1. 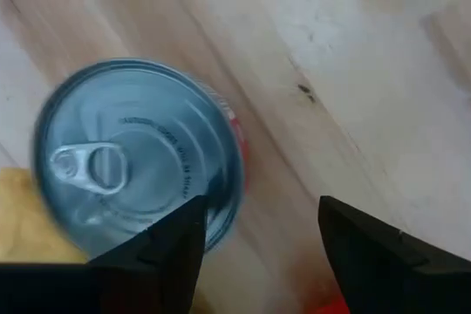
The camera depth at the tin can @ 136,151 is 4 inches.
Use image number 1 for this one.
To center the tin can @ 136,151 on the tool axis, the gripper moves 2 inches left and 1 inch up.
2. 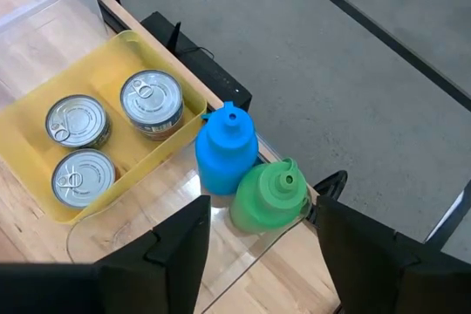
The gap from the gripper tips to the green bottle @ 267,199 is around 6 inches.
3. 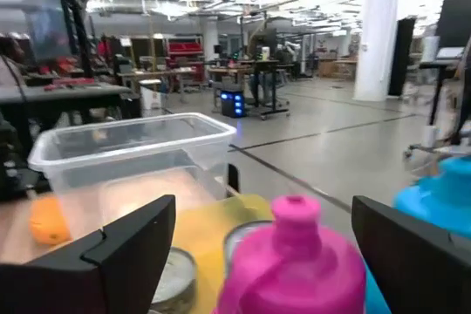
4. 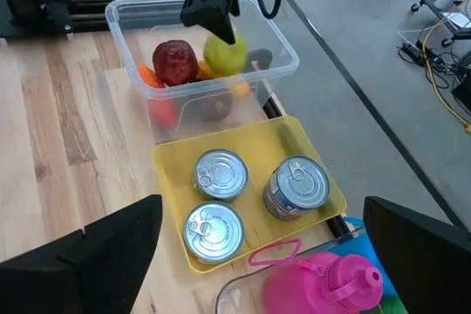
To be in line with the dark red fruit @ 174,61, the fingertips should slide 4 inches left.
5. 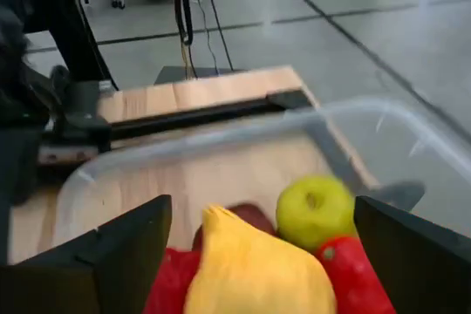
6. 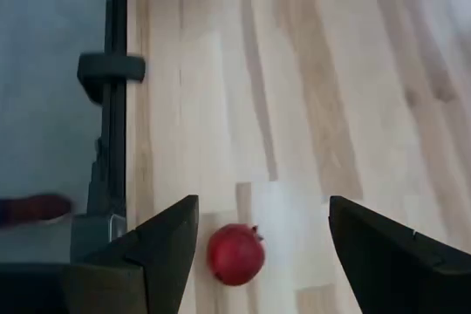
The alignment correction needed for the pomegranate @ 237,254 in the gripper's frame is 0 inches left and 3 inches down.
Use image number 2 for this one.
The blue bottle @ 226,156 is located 8 inches from the end effector's fingertips.
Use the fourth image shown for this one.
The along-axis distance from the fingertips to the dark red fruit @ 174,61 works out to 15 inches.
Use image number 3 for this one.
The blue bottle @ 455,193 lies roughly 3 inches from the fingertips.
